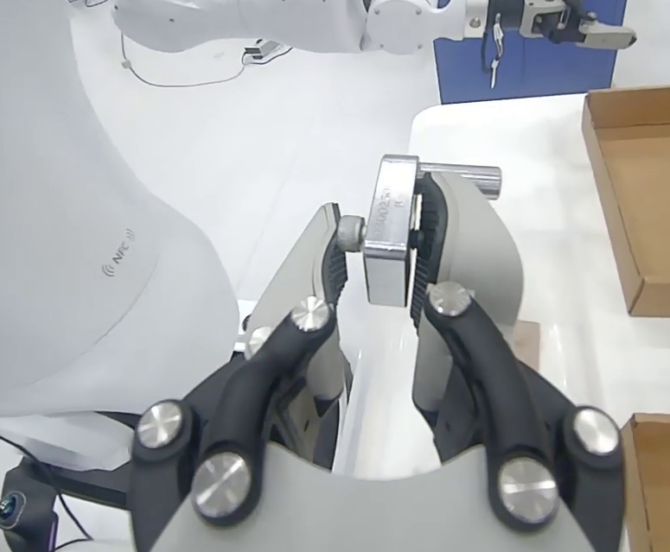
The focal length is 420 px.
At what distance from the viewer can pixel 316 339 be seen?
8.8 centimetres

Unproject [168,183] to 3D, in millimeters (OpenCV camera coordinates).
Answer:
(-739, -419, 1877)

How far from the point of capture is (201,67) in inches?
96.29

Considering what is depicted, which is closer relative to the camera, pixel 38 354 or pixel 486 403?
pixel 486 403

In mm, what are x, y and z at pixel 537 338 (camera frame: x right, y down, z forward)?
(219, 66, 440)

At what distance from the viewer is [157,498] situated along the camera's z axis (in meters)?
0.070

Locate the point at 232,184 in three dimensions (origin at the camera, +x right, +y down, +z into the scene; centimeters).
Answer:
(-42.1, -39.3, 176.6)

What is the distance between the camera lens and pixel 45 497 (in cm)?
86.5

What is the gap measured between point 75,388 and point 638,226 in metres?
0.598

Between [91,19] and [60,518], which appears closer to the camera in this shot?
[60,518]

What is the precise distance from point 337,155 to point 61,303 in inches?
59.95

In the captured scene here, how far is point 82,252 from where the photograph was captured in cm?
30.1

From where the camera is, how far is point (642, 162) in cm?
51.0

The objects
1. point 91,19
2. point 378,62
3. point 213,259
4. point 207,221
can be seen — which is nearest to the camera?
point 213,259

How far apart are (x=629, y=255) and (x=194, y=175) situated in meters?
1.784

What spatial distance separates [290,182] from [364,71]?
83.4 centimetres

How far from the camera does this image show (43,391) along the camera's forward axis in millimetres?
329

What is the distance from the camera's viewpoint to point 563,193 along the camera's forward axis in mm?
522

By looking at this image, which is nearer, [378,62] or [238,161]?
[238,161]

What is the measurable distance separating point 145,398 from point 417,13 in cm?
45.1

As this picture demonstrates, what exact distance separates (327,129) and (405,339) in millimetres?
1539

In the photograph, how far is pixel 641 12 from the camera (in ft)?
5.818

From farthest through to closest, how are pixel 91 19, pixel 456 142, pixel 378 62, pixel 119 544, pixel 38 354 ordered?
pixel 91 19
pixel 378 62
pixel 119 544
pixel 456 142
pixel 38 354
